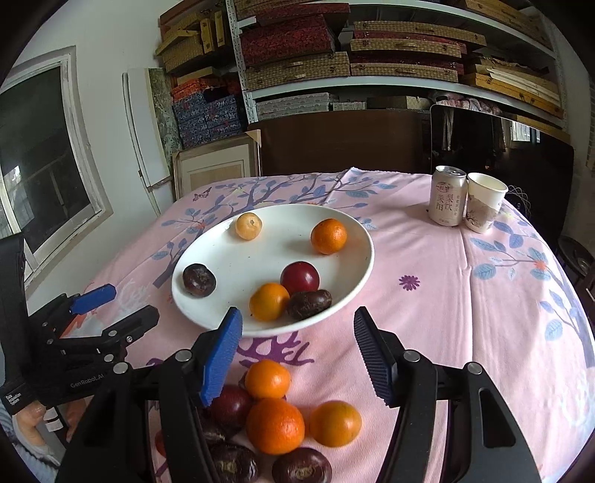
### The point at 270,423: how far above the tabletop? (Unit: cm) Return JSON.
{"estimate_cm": 4}

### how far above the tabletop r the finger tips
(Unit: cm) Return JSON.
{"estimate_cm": 9}

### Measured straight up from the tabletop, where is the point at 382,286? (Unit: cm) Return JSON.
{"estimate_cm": 0}

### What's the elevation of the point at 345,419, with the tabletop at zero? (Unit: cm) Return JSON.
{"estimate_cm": 3}

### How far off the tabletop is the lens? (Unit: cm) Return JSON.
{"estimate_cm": 19}

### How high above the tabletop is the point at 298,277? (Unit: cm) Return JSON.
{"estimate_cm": 4}

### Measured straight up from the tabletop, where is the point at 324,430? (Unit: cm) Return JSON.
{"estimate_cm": 3}

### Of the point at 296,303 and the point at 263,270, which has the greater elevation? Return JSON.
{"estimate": "point at 296,303"}

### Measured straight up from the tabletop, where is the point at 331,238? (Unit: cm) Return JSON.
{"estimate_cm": 3}

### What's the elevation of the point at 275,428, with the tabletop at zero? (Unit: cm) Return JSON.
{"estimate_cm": 4}

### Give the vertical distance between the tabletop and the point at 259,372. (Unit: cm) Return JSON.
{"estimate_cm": 3}

